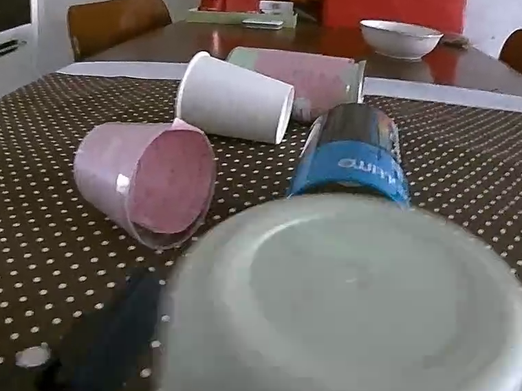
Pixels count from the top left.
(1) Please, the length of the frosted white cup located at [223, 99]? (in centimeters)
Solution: 9.7 cm
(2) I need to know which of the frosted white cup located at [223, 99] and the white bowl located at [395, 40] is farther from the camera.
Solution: the white bowl
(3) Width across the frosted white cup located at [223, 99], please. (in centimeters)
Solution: 6.0 cm
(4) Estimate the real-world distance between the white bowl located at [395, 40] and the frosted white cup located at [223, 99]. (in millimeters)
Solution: 536 mm
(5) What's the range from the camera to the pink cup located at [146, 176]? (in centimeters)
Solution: 20.9 cm
